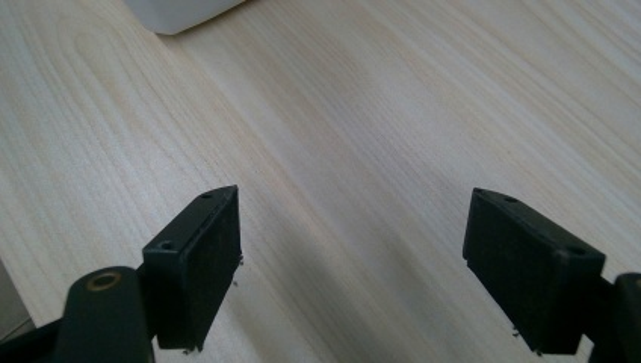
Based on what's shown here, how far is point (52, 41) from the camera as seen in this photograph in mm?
154

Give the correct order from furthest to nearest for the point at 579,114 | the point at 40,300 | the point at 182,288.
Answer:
1. the point at 579,114
2. the point at 40,300
3. the point at 182,288

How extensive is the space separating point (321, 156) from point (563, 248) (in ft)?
0.30

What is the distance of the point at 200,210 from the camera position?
77 mm

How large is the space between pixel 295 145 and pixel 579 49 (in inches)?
5.70

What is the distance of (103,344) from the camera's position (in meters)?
0.05

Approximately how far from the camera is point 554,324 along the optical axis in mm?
68

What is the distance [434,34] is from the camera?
15.9cm

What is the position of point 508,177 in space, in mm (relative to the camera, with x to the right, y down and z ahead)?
(81, -1, 140)

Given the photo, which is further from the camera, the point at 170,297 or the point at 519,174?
the point at 519,174

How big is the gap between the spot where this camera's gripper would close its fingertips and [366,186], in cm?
2.8

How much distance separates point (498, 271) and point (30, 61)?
8.14 inches

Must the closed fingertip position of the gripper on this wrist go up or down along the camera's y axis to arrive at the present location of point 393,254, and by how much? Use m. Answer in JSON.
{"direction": "down", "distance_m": 0.023}

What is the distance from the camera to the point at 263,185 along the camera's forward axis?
137mm

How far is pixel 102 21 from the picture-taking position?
15.7 cm

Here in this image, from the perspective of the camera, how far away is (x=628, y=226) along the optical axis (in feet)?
0.44

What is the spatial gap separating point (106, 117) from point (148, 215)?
0.05m

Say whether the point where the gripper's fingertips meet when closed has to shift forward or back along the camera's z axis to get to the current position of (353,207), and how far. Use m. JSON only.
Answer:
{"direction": "forward", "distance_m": 0.023}

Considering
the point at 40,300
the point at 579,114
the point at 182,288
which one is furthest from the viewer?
the point at 579,114

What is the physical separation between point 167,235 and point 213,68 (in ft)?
0.35

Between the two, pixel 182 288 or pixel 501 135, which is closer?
pixel 182 288

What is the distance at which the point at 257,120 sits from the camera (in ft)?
0.47

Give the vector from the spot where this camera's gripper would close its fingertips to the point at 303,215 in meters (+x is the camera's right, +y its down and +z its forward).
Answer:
(-0.016, 0.007, 0.022)

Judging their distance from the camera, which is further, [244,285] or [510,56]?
[510,56]

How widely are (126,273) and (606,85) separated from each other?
202 millimetres

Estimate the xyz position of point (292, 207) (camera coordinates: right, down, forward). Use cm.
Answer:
(-1.1, 1.1, 13.5)

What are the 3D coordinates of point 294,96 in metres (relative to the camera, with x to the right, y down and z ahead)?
(-0.012, -0.038, 0.148)
